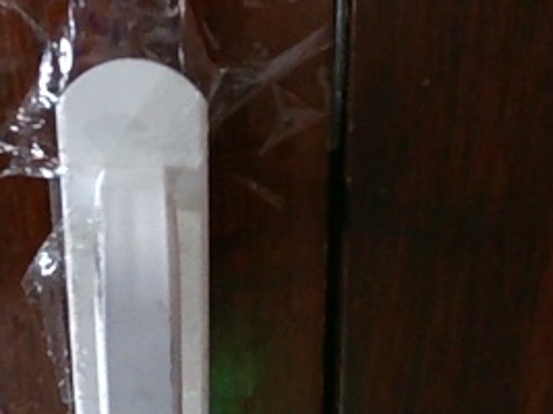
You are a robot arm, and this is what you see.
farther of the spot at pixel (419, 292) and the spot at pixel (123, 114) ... The spot at pixel (419, 292).
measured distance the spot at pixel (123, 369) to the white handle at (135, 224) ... 26 mm.
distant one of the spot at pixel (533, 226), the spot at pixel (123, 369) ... The spot at pixel (533, 226).
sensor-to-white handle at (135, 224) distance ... 145 mm.
